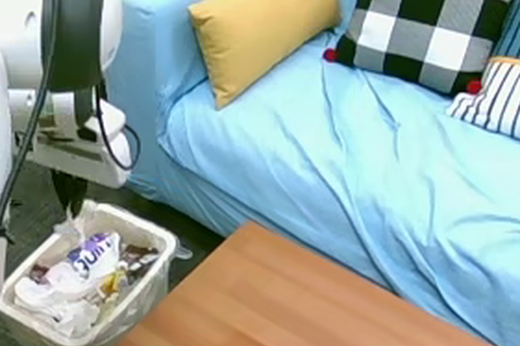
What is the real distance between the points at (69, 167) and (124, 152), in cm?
9.4
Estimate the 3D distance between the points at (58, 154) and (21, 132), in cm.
16.2
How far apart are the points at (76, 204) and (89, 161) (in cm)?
10.4
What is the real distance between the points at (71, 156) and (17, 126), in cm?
17.0
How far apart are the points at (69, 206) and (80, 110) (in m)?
0.28
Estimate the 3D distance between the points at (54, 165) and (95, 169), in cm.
7.5
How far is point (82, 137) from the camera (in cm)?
102.4
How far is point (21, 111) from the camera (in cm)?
89.8
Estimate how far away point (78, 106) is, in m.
0.90
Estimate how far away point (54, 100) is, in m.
0.89
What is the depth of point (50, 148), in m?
1.09
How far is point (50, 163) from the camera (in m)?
1.11
